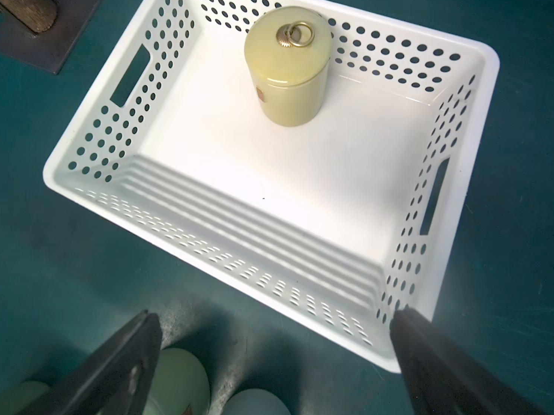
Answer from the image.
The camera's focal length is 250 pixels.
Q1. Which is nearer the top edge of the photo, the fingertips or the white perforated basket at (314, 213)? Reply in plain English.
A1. The white perforated basket at (314, 213) is closer to the top edge than the fingertips.

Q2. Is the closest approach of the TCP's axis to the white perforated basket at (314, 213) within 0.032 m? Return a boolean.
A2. False

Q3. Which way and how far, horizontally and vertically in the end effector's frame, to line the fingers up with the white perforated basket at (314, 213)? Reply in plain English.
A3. Aligning the claw with the white perforated basket at (314, 213) in gripper coordinates takes 0.047 m right and 0.059 m down.

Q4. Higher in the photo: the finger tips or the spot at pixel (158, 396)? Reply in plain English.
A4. In the photo, the finger tips appear higher than the spot at pixel (158, 396).

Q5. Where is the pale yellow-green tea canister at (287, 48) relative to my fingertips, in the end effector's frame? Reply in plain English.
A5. It's 0.013 m right, 0.093 m up and 0.188 m forward.

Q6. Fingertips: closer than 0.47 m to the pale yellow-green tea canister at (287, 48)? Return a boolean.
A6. True

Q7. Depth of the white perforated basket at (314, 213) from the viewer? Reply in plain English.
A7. 0.280 m, roughly.

